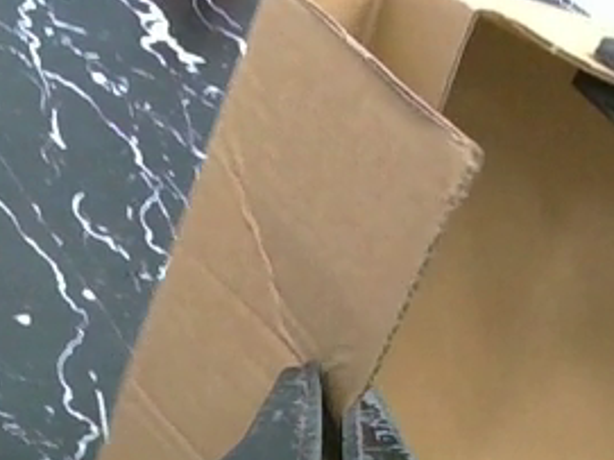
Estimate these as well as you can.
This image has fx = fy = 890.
I'd like the distance from the camera to the point at (209, 105).
A: 24.3 centimetres
B: 82.6 centimetres
C: 152.5 centimetres
D: 44.8 centimetres
D
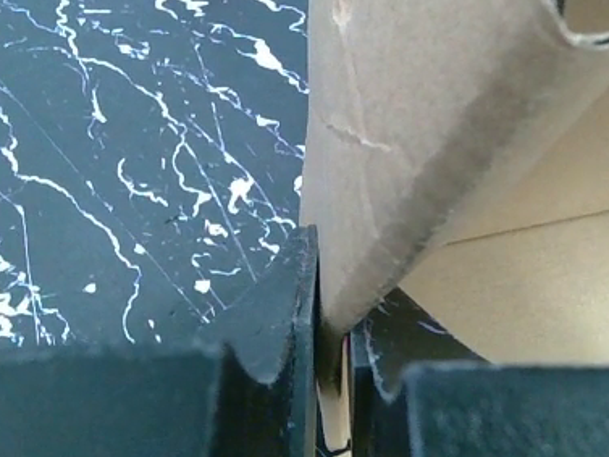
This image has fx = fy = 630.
I'd like the distance from the camera to the point at (207, 312).
A: 14.6 centimetres
B: 51.8 centimetres
C: 27.5 centimetres
D: 7.7 centimetres
C
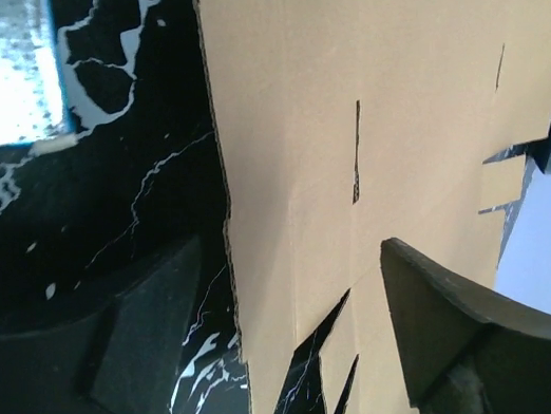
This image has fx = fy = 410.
I'd like the distance from the camera to the point at (100, 136).
A: 6.5 centimetres
B: 11.6 centimetres
B
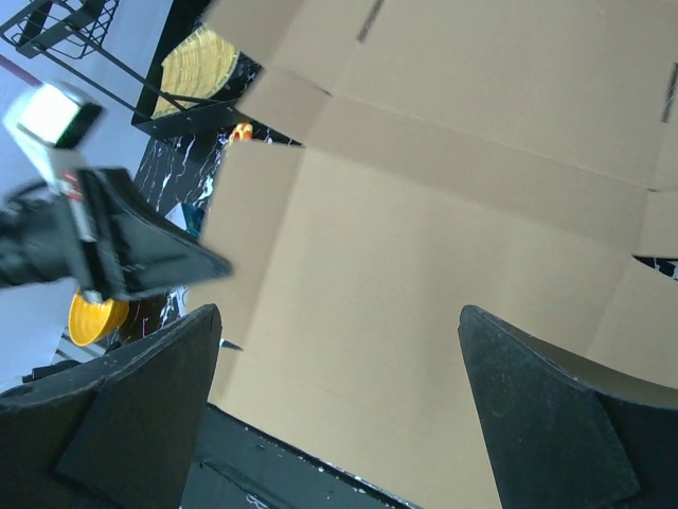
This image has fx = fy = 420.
I'd like the distance from the camera to the point at (407, 71).
A: 34.9 centimetres
B: 21.0 centimetres
A
